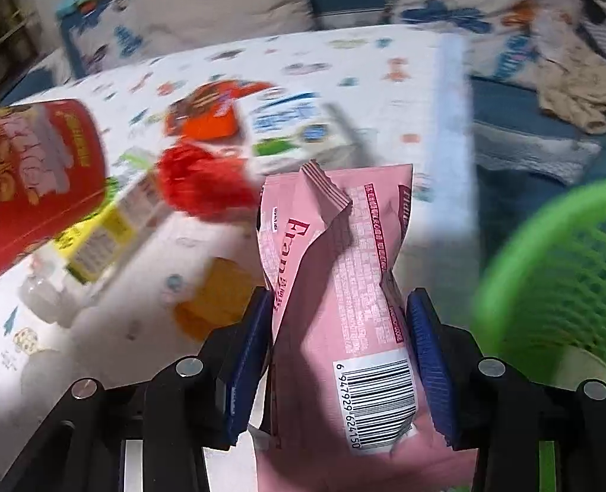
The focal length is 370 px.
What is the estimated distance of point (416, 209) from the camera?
0.240 meters

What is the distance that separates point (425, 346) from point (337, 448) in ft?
0.124

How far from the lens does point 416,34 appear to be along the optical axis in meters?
0.388

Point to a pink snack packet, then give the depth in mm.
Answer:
[337, 297], 113 mm

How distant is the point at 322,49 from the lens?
409 millimetres

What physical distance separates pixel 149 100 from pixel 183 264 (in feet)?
0.952

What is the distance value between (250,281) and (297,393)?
11.8 cm

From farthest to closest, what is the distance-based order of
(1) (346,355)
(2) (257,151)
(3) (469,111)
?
1. (3) (469,111)
2. (2) (257,151)
3. (1) (346,355)

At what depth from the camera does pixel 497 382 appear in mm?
71

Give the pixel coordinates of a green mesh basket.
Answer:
[515,249]

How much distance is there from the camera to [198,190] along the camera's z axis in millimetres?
243

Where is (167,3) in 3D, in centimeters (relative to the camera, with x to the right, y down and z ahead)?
(-47.4, -77.7, 95.8)

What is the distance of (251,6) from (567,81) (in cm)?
91.1

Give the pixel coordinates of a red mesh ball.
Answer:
[200, 178]

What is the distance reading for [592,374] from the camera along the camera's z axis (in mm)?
250

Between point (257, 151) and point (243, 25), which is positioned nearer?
point (257, 151)

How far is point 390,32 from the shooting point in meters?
0.405

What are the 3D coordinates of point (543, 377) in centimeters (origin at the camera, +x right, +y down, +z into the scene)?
(24.1, 14.4, 30.0)

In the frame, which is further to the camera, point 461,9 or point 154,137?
point 461,9

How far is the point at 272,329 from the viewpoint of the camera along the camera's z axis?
0.110 m

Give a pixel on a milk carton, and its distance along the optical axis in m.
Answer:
(301, 124), 0.255 m
